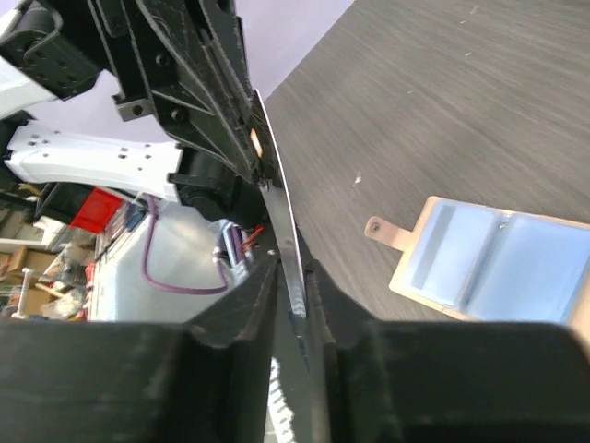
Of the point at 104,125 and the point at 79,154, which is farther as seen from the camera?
the point at 104,125

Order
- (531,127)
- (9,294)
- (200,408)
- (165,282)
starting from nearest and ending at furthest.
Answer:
(200,408) → (531,127) → (165,282) → (9,294)

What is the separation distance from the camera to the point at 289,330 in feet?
1.384

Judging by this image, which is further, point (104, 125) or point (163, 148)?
point (104, 125)

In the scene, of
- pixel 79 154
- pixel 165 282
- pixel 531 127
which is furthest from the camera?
pixel 165 282

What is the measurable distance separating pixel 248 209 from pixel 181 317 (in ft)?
0.761

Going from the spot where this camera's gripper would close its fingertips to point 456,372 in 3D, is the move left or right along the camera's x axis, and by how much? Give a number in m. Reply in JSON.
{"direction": "right", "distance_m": 0.017}

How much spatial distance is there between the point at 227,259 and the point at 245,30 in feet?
1.334

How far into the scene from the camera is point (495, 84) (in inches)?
14.48

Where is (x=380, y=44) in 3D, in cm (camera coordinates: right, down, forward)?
(12.1, -25.3, 51.5)

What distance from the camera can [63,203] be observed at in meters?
0.930

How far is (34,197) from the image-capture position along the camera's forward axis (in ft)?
3.159

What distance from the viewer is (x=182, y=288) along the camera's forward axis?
61.2 cm

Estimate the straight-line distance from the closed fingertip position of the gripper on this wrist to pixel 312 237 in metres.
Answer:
0.310

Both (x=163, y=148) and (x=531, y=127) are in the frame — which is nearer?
(x=531, y=127)

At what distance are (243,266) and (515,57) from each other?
41.3cm

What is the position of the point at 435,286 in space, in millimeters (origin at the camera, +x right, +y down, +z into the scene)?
(124, 58, 321)

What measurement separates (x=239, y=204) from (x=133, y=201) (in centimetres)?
44.4

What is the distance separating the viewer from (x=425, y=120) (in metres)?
0.410

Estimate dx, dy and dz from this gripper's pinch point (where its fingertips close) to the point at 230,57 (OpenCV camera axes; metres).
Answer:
(-0.028, -0.094, 0.017)

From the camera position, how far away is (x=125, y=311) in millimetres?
730

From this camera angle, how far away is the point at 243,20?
628mm

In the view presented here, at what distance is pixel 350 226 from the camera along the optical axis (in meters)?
0.424

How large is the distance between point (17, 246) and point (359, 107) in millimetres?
3812

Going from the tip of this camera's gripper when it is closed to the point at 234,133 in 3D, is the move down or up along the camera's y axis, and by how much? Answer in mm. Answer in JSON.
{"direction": "up", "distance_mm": 58}

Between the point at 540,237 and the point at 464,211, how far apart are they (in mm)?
66

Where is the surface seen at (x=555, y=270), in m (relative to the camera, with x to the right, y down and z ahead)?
(0.192, 0.037, 0.264)
